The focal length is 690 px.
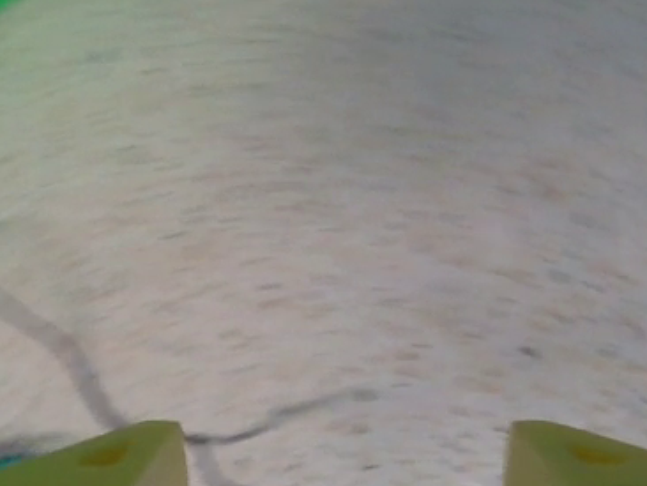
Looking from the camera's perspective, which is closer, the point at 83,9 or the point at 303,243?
the point at 303,243

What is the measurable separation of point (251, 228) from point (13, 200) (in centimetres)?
9.4

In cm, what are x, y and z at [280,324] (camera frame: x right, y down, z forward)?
(-1.3, 2.5, 21.8)

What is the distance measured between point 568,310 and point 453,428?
4.7 cm

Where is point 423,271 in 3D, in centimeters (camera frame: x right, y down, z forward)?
(2.9, 0.8, 20.3)

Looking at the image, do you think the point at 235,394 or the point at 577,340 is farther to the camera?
the point at 235,394

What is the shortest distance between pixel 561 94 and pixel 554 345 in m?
0.070

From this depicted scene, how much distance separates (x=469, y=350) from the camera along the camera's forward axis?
20.0cm

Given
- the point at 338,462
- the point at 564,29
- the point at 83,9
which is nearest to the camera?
the point at 564,29

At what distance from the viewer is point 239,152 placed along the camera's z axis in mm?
221

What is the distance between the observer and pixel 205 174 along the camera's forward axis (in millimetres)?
225

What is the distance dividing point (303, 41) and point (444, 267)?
8.2 cm

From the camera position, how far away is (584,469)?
76 millimetres

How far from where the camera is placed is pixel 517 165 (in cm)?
19.4

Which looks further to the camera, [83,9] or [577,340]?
[83,9]

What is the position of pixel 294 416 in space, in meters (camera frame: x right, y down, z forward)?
(-0.009, 0.053, 0.218)

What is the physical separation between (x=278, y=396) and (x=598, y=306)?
0.099 m

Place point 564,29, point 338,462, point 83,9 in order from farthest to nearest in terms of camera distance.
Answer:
point 83,9, point 338,462, point 564,29

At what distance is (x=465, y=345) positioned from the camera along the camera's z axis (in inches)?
7.89

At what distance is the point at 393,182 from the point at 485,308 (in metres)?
0.045

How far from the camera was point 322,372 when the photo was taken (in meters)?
0.214

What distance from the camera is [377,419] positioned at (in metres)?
0.210

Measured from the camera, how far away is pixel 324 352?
0.214 meters
